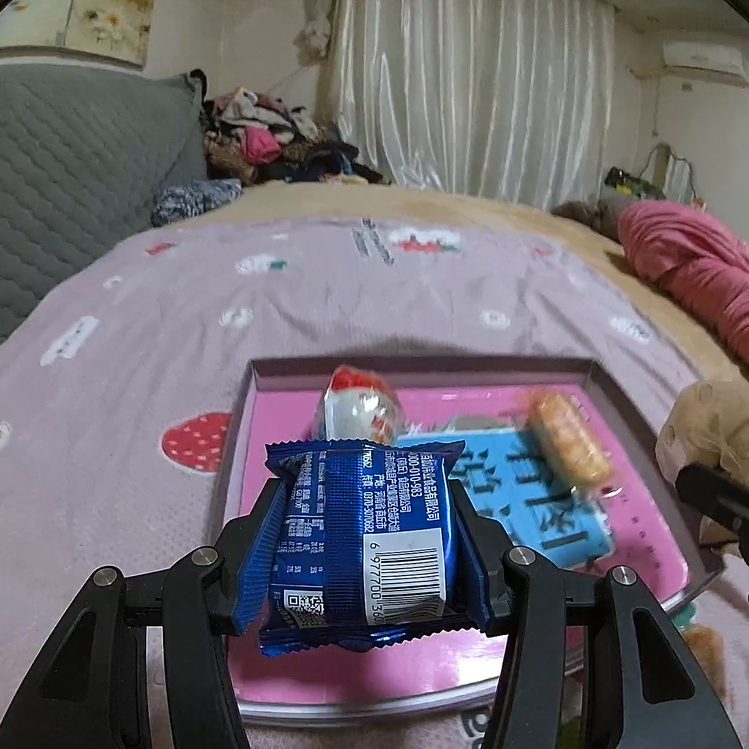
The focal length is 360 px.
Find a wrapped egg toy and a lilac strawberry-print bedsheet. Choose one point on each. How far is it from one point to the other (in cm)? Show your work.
Wrapped egg toy: pixel (358, 407), depth ≈ 19.4 cm
Lilac strawberry-print bedsheet: pixel (315, 288), depth ≈ 39.2 cm
Offset in the image plane ≈ 13.8 cm
Depth offset = 39.2 − 19.4 = 19.8 cm
Distance = √(offset in the image plane² + depth offset²) = √(13.8² + 19.8²) = 24.1 cm
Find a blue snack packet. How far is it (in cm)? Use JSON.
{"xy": [367, 542], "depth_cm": 9.2}
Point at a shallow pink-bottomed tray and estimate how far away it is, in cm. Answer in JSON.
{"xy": [430, 366], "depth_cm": 27.4}
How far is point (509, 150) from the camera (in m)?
1.973
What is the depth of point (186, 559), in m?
0.073
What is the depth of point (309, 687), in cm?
11.9
